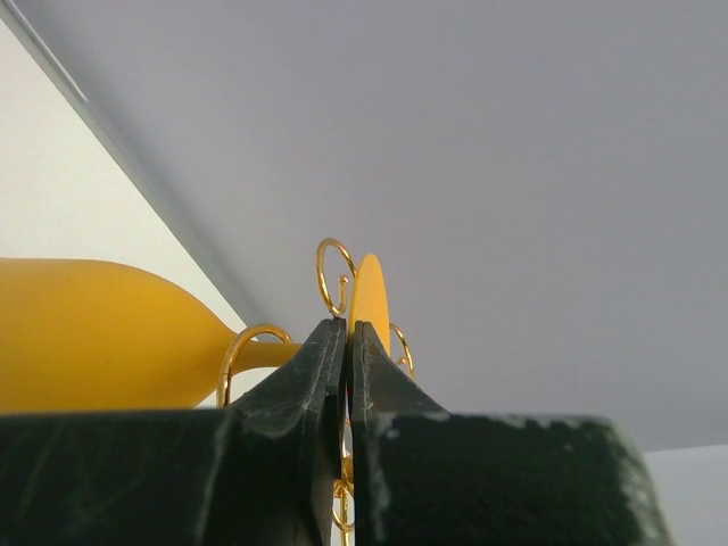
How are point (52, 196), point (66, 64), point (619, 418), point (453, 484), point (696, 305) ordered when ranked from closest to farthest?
point (453, 484)
point (52, 196)
point (66, 64)
point (696, 305)
point (619, 418)

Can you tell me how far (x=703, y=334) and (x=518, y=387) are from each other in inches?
11.90

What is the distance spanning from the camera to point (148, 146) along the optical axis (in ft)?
1.936

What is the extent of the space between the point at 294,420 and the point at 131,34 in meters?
0.591

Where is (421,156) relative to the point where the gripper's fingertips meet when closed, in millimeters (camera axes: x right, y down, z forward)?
(70, -168, 408)

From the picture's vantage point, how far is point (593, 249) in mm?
615

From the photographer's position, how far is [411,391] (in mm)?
86

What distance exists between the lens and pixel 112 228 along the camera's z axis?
53.3cm

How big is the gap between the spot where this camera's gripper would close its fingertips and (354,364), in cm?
4.9

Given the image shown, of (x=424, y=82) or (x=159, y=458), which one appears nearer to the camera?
(x=159, y=458)

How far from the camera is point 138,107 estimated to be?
0.559 m

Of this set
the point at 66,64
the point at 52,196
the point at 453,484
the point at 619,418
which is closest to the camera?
the point at 453,484

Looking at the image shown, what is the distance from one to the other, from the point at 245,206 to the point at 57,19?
0.294 meters

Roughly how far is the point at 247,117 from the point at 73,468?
0.577m

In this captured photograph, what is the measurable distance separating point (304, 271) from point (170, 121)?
0.278 meters

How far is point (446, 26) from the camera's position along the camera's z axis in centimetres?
46.5

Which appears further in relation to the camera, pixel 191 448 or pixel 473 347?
pixel 473 347

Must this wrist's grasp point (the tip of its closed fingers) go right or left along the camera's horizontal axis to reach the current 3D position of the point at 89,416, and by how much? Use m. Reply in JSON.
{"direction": "left", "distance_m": 0.017}

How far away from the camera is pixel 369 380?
0.298 ft

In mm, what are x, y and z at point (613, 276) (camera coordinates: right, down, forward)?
(354, -1, 639)

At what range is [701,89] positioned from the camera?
1.543ft

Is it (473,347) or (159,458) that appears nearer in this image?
(159,458)

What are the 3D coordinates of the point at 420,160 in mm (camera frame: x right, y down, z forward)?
(65, -147, 561)

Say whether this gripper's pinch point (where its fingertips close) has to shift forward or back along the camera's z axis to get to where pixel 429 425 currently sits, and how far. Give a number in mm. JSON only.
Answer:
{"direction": "back", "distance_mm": 117}

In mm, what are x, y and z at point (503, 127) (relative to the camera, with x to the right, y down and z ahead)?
(159, -176, 523)

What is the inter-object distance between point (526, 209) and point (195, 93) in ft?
1.456

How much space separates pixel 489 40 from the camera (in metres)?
0.468
